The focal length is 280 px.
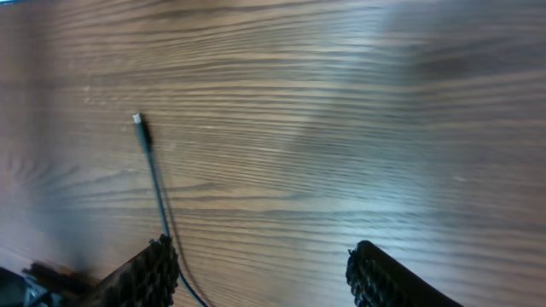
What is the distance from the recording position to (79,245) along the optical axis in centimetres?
37.0

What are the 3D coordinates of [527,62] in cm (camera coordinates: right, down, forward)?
(11.1, -3.9, 11.8)

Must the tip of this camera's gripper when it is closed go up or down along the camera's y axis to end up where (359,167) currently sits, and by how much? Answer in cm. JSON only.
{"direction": "up", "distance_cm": 2.6}

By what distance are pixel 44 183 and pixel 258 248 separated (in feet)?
0.98

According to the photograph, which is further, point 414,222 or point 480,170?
point 414,222

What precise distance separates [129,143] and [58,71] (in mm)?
93

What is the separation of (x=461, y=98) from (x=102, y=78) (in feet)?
0.83

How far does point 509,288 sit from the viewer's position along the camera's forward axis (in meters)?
0.16

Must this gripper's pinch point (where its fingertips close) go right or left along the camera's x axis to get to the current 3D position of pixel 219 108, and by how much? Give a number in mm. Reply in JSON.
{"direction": "left", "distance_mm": 35}

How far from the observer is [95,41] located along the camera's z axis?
0.707ft

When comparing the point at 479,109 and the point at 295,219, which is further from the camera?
the point at 295,219

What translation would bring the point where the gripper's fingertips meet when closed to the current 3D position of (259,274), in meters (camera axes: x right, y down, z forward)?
(-0.009, 0.072, 0.146)

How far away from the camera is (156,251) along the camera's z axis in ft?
0.26

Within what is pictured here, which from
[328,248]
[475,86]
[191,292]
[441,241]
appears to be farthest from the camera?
[191,292]

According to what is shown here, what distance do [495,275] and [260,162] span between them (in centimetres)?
15.5

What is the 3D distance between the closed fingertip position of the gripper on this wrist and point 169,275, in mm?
33

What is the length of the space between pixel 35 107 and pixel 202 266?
23.9 cm

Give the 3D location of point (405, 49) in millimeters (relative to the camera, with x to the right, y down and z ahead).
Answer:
(66, -50, 134)

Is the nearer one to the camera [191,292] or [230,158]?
[230,158]

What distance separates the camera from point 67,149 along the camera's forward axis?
0.29m

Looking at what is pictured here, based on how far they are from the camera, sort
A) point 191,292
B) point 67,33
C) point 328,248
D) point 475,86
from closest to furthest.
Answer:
1. point 475,86
2. point 328,248
3. point 67,33
4. point 191,292

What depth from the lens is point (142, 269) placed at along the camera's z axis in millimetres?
69

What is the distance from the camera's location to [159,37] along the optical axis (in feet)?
0.62

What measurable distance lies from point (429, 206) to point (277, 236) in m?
0.11

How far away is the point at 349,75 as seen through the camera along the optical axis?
14.9cm

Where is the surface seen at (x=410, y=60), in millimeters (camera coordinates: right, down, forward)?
(69, -45, 135)

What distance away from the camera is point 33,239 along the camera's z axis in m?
0.43
